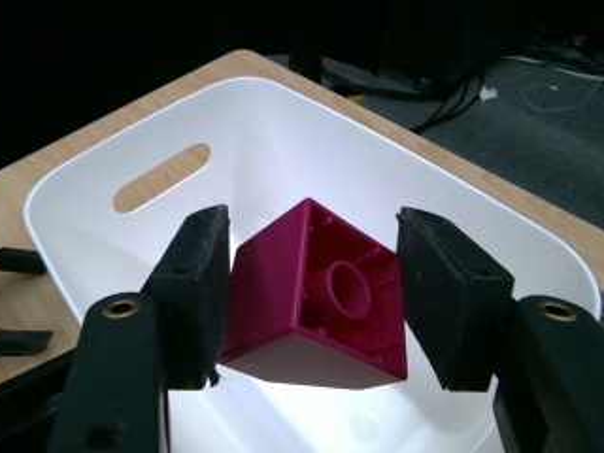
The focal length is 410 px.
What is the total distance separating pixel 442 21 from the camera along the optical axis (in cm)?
144.2

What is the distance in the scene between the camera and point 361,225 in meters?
0.303

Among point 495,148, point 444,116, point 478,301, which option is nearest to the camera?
point 478,301

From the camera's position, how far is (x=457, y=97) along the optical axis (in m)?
1.624

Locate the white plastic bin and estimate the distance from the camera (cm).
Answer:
(484, 202), 21.2 cm

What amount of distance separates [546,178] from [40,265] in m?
1.419

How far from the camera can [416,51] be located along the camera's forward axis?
5.193 ft

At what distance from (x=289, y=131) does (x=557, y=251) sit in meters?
0.185

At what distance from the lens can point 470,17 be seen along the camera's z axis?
1.445m

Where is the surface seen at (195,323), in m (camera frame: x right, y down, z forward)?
(-0.019, 0.018, 0.073)

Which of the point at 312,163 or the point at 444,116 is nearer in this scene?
the point at 312,163

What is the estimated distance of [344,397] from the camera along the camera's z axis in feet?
0.951

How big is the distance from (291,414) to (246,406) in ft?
0.107

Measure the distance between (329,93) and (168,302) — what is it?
509mm

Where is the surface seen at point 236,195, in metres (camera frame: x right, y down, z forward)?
(-0.058, -0.027, 0.361)

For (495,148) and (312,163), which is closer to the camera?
(312,163)

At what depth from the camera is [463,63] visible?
1587 mm

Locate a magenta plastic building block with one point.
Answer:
(325, 302)

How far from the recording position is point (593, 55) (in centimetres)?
176.3
